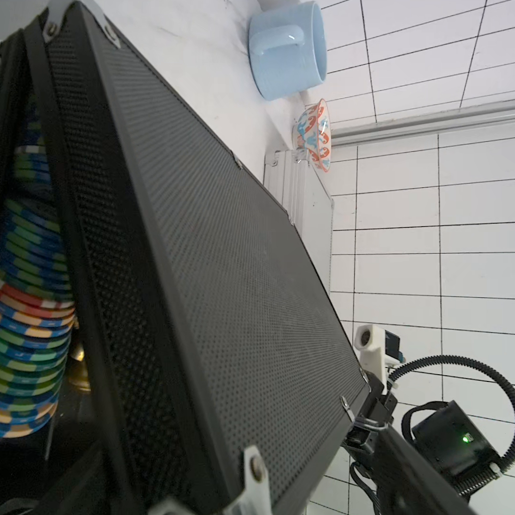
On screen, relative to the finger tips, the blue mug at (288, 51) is higher.
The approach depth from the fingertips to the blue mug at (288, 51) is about 421 mm.
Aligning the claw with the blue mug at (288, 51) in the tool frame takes 66 mm to the right and 123 mm up.
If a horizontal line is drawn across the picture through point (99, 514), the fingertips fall above it.
